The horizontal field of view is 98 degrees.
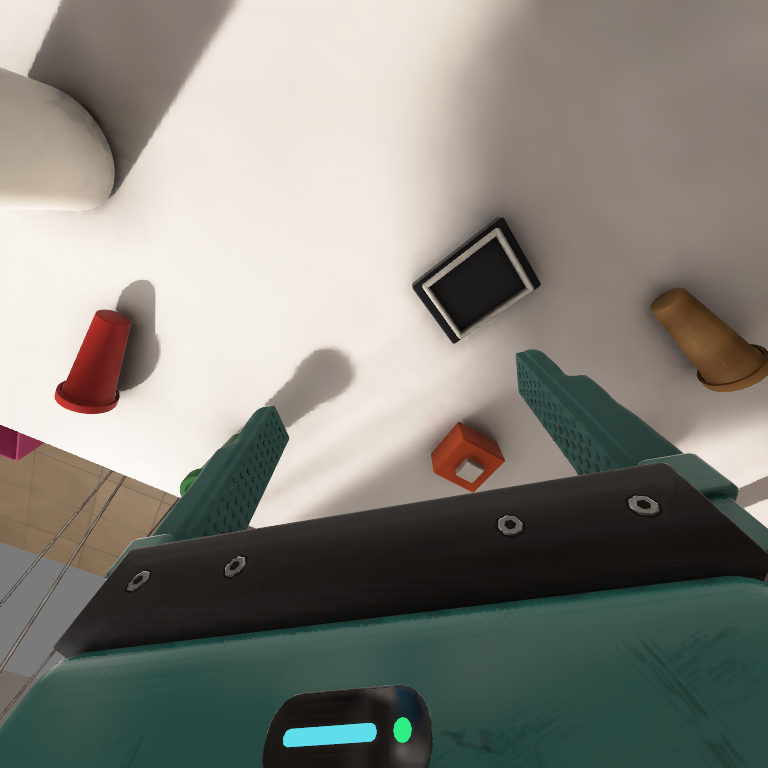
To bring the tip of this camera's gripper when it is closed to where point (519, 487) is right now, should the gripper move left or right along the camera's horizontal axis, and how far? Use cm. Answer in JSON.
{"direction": "right", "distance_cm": 2.1}

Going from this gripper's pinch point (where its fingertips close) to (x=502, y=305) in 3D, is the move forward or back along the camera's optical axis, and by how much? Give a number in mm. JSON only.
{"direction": "forward", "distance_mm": 101}

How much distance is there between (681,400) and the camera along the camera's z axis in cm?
30.8

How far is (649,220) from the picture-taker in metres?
0.243

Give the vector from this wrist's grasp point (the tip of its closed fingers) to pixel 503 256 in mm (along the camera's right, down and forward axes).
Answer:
(84, -101, 90)

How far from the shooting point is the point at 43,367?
31.8cm

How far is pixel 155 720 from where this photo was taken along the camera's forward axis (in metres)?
0.042

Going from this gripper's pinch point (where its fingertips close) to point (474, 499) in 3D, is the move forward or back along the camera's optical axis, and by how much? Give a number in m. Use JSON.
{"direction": "back", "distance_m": 0.091}

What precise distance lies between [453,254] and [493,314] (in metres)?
0.055

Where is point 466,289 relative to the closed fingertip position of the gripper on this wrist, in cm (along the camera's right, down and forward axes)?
(5.9, -8.0, 10.2)

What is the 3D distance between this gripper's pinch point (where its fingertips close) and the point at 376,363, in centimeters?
15.3

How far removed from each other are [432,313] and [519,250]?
7.7cm

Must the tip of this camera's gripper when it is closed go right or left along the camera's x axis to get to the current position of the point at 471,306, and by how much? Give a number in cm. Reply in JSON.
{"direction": "right", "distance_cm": 6.5}

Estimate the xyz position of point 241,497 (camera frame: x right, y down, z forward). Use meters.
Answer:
(-0.051, 0.040, 0.116)

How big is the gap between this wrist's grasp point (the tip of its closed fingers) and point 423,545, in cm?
9.9

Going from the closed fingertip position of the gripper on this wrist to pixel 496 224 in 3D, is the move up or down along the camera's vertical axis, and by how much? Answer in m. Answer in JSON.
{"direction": "up", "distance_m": 0.120}

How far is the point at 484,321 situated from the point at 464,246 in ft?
0.191

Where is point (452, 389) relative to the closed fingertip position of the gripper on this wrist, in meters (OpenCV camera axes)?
(0.060, -0.002, 0.160)

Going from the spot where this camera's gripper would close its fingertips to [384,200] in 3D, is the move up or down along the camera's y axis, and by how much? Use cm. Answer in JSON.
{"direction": "up", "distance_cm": 14.3}

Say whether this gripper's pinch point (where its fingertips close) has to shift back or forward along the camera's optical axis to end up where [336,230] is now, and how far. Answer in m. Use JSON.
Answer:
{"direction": "forward", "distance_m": 0.101}
